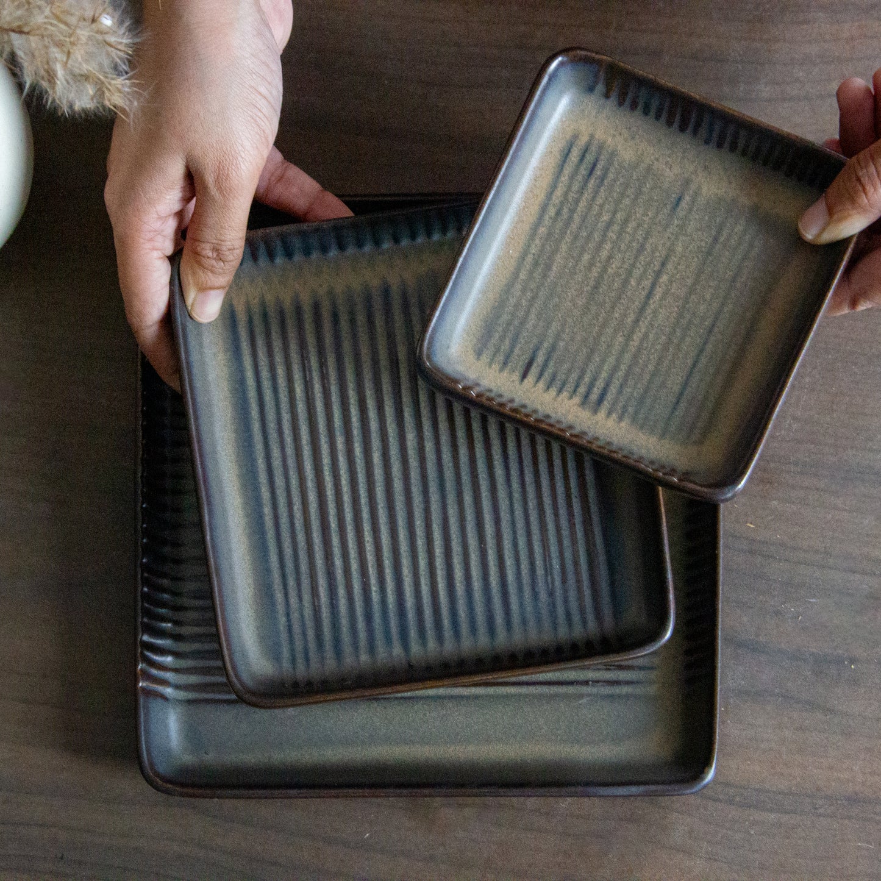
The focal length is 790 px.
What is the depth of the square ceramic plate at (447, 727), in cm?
53.6
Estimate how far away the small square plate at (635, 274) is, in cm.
49.4
